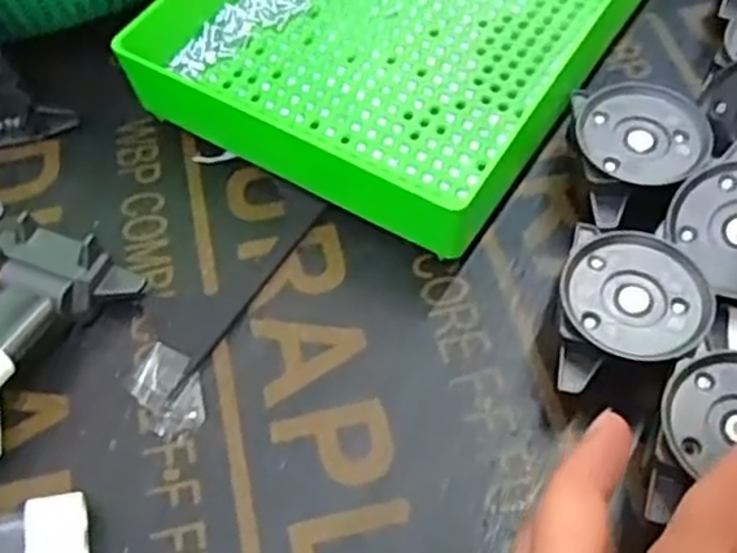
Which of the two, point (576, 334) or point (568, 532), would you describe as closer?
point (568, 532)

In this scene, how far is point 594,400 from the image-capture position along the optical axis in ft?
0.84

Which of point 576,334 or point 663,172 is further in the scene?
point 663,172

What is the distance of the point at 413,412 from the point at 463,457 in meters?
0.02

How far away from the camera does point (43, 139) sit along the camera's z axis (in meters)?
0.32

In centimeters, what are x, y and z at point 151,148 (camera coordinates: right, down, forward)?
(-8.5, -5.0, 31.9)

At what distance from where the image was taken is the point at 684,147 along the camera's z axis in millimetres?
272

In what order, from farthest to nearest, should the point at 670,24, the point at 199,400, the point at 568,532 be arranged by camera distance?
1. the point at 670,24
2. the point at 199,400
3. the point at 568,532

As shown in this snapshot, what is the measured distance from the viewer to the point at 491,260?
0.926 ft

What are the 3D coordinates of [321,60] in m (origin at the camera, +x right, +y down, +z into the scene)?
(-0.019, -0.085, 0.322)

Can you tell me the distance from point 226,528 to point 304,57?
0.18m

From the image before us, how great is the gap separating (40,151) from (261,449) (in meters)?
0.16

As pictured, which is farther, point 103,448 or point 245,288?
point 245,288

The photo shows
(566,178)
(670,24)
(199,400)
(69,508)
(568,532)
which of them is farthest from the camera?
(670,24)

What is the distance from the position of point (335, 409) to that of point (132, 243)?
0.10 m

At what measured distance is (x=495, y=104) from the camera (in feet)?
1.00

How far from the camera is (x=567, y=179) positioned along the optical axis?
0.30 m

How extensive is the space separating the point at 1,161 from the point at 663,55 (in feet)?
0.87

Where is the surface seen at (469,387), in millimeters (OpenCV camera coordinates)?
(32, 35, 258)

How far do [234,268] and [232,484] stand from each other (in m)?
0.08

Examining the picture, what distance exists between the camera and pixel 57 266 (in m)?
0.27

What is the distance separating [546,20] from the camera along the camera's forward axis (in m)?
0.33

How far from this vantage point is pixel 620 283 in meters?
0.25
